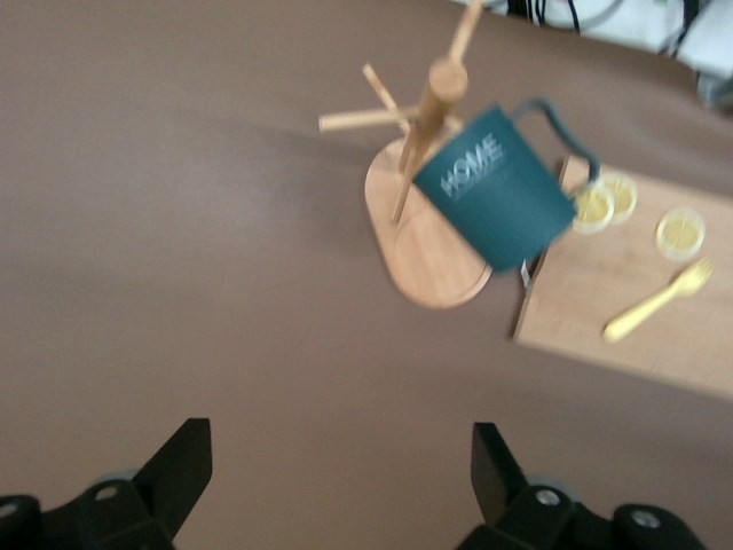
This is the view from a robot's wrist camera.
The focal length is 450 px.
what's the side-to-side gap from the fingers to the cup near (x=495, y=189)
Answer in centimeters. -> right: 9.1
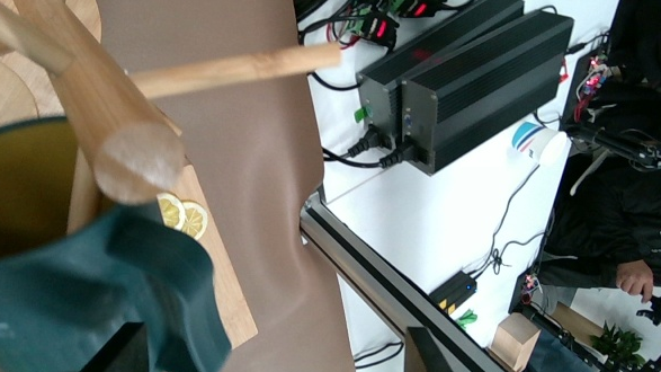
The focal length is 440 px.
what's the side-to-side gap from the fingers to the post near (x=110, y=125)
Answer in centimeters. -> left: 4.0
